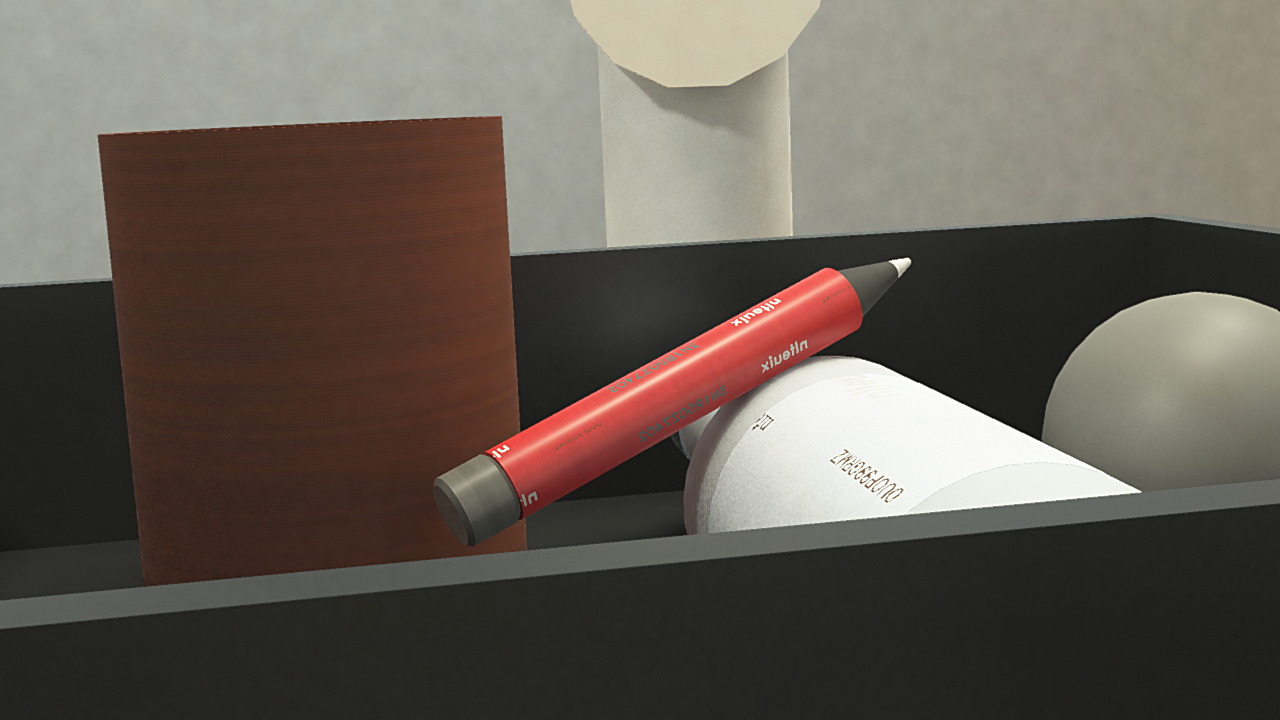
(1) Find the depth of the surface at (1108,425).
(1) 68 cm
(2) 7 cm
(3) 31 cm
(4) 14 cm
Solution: (3) 31 cm
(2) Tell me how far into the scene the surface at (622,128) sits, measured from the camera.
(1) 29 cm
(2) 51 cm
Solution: (2) 51 cm
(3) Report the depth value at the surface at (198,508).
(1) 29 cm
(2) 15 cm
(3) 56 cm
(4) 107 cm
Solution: (1) 29 cm
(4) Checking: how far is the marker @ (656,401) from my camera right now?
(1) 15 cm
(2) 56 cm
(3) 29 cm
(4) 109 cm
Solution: (3) 29 cm
